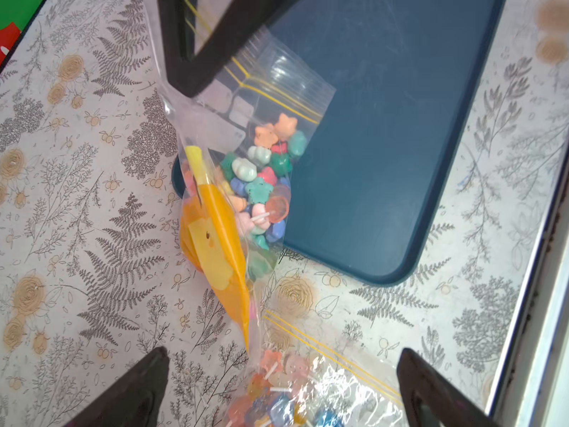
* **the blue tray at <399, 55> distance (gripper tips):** 29.8 cm
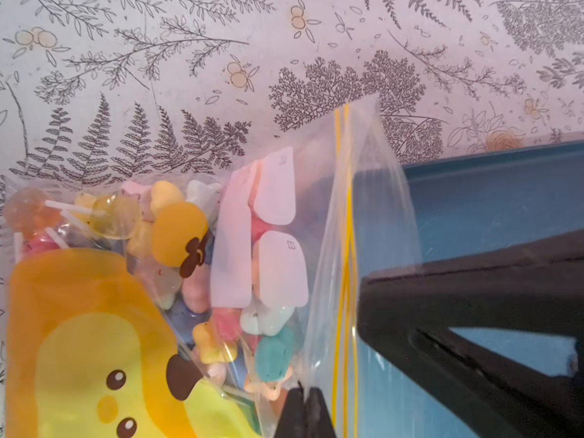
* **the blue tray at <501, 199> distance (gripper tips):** 21.2 cm
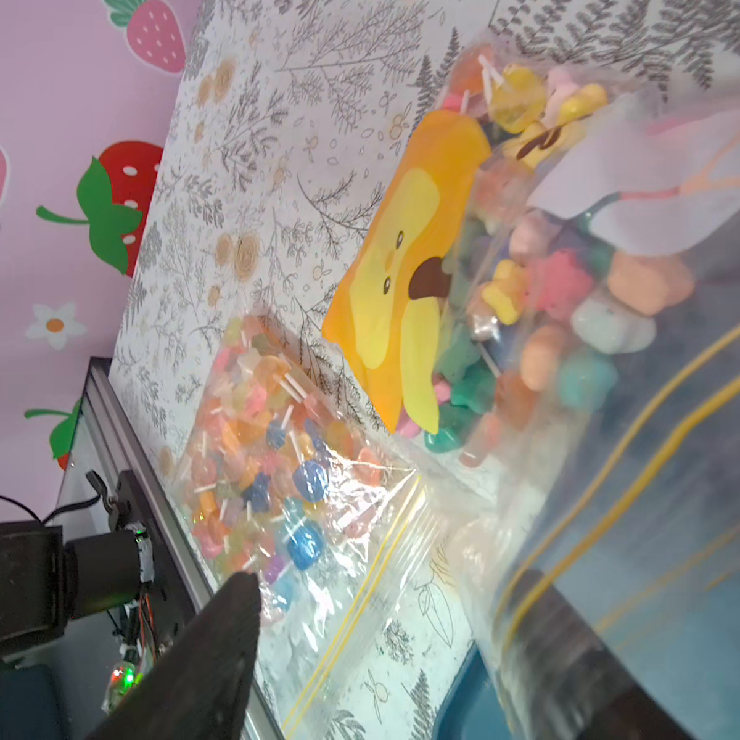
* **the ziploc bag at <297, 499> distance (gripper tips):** 16.5 cm
